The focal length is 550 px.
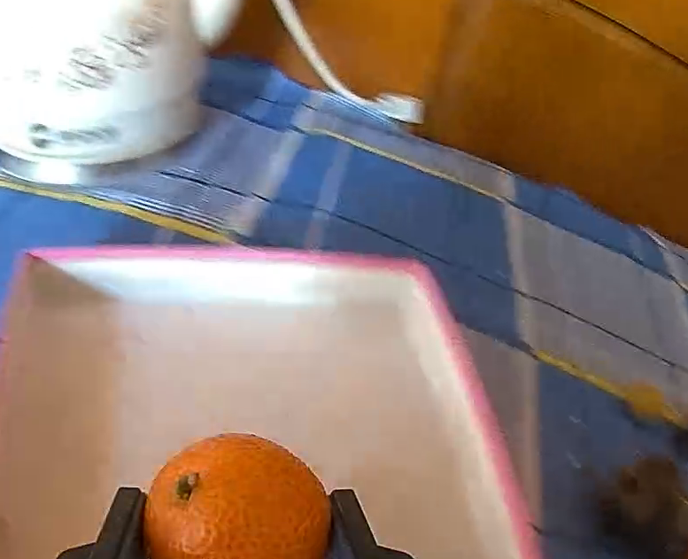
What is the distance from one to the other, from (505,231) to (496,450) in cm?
21.7

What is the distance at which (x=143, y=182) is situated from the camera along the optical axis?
316 millimetres

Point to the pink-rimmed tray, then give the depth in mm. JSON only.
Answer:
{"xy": [370, 407], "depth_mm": 232}

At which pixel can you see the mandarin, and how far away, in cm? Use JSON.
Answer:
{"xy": [238, 523], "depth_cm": 8.8}

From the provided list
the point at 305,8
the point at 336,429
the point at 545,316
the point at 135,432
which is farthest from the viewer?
the point at 305,8

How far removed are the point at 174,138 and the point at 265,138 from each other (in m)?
0.075

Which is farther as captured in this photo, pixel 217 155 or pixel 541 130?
pixel 541 130

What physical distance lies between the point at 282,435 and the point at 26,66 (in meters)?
0.244

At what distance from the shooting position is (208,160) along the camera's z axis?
1.154 feet

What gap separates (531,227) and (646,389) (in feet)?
0.517

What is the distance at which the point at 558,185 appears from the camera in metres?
0.497

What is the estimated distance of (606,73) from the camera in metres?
0.421

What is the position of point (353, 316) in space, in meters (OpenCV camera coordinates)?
(0.005, 0.018, 0.267)

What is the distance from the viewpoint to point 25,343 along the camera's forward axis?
19.4cm

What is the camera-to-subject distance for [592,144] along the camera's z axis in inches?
18.32

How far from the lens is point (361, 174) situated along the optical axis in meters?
0.381

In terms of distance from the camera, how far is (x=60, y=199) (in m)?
0.289

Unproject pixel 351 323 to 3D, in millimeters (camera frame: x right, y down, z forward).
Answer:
(3, 21, 265)

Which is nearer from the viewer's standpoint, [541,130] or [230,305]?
[230,305]
